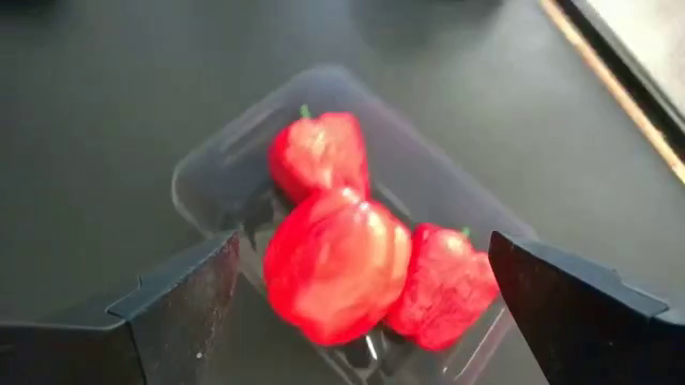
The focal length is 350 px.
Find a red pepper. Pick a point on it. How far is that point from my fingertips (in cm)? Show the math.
Where the fingertips would meet: at (376, 251), depth ~ 10.9 cm
Red pepper: at (338, 250), depth ~ 16.8 cm
Ahead = object depth - fingertip depth = 16.8 - 10.9 = 5.9 cm
Right of the fingertips ~ -1.3 cm
Down from the fingertips ~ 0.9 cm
Total distance = sqrt(ahead**2 + right**2 + down**2) = sqrt(5.9**2 + (-1.3)**2 + 0.9**2) = 6.1 cm
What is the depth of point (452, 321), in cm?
19.8
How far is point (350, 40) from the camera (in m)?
0.351
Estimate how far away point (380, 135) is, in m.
0.314
